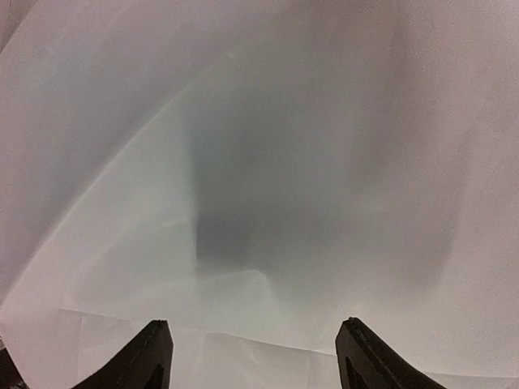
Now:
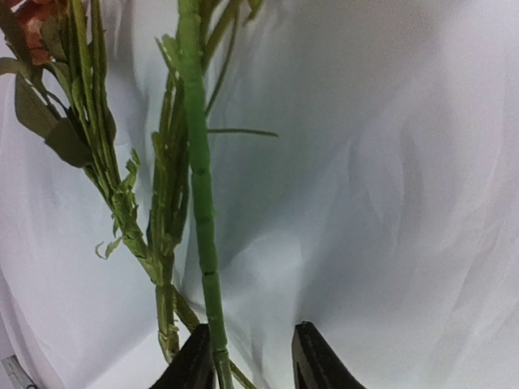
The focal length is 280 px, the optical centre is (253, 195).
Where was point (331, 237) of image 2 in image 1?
[320, 73]
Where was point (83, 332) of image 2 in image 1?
[81, 205]
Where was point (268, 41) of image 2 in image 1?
out of view
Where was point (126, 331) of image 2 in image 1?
[133, 183]
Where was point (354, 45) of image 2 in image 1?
out of view
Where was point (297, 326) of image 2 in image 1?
on the gripper
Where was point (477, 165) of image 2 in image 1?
[418, 39]
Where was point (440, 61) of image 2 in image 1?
out of view
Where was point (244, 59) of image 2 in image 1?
out of view
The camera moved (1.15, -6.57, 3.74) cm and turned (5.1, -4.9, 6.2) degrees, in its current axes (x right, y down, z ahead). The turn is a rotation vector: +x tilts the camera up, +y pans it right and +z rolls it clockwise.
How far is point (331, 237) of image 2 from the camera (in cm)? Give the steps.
Match in image 1: (320, 73)
Lens distortion: too large to triangulate
Estimated depth ≈ 8.9 cm
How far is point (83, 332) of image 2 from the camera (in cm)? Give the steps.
Match in image 1: (81, 205)
Lens distortion: too large to triangulate
Estimated depth ≈ 17.0 cm
